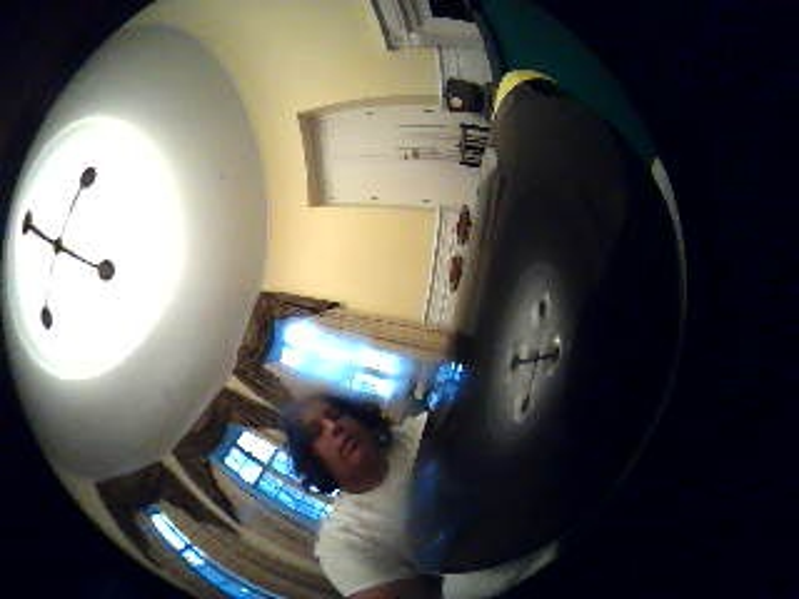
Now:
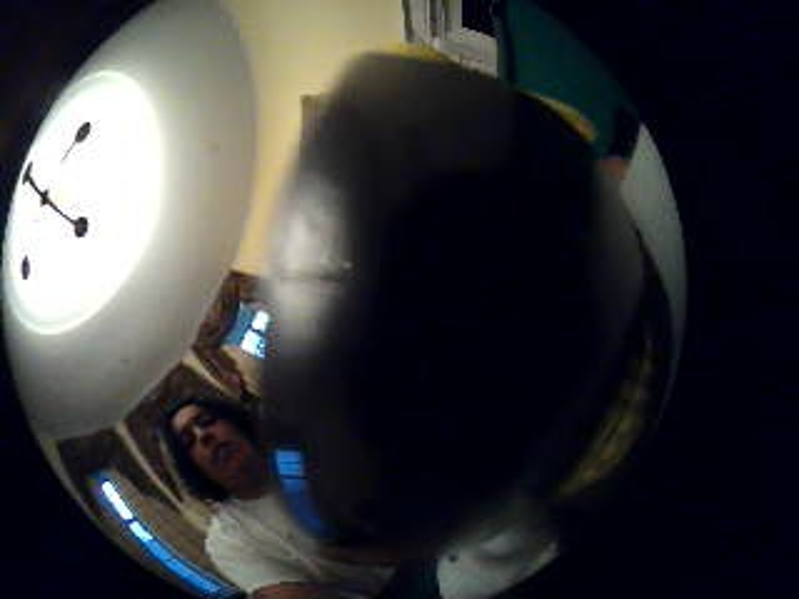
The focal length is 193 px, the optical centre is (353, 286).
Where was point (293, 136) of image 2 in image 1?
[299, 153]
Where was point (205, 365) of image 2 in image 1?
[250, 386]
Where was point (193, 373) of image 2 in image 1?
[238, 395]
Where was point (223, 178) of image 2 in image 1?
[239, 204]
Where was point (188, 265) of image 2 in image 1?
[220, 292]
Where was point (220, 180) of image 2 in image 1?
[237, 207]
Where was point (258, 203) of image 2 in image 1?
[277, 223]
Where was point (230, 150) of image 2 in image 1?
[241, 177]
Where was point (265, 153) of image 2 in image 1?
[275, 174]
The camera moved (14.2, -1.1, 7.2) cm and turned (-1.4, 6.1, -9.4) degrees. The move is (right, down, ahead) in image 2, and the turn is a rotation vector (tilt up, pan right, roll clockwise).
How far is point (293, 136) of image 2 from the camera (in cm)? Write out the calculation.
In image 1: (299, 153)
Lens distortion: too large to triangulate
Estimated depth ≈ 223.5 cm
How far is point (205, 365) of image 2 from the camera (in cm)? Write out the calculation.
In image 1: (250, 386)
Lens distortion: too large to triangulate
Estimated depth ≈ 232.8 cm
